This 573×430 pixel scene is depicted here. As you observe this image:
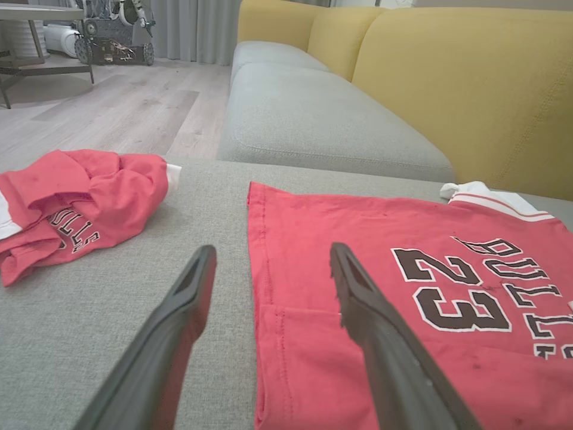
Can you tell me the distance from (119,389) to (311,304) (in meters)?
0.18

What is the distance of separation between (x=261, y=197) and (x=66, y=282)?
0.20 m

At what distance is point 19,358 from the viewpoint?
0.17m

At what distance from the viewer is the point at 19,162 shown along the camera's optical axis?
1.03m

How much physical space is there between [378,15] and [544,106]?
3.700 ft

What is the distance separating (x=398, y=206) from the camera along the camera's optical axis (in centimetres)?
36.3

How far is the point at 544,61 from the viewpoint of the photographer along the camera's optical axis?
1.928 ft

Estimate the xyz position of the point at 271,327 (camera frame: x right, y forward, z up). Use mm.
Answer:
(-10, 198, -78)

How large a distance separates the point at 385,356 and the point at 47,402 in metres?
0.20

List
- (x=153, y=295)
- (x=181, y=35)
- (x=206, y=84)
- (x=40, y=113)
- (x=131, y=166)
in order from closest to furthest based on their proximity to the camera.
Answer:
(x=153, y=295) < (x=131, y=166) < (x=40, y=113) < (x=206, y=84) < (x=181, y=35)

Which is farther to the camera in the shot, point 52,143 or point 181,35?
point 181,35

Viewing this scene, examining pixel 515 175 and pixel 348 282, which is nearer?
pixel 348 282

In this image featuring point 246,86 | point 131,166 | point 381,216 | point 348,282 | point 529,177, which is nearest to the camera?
point 348,282

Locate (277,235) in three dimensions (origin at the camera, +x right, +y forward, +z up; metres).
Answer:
(-0.009, 0.293, -0.020)

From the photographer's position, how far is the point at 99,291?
21.6 cm

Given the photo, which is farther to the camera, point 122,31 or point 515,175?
point 122,31

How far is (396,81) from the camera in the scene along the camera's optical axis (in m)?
1.11

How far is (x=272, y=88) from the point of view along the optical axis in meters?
0.95

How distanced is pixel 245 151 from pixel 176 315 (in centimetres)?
57.6

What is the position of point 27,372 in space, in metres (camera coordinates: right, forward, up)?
(-0.163, 0.164, -0.099)

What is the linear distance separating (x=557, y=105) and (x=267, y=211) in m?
0.65

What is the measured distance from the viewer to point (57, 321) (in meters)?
0.19

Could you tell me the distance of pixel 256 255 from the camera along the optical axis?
0.26 meters
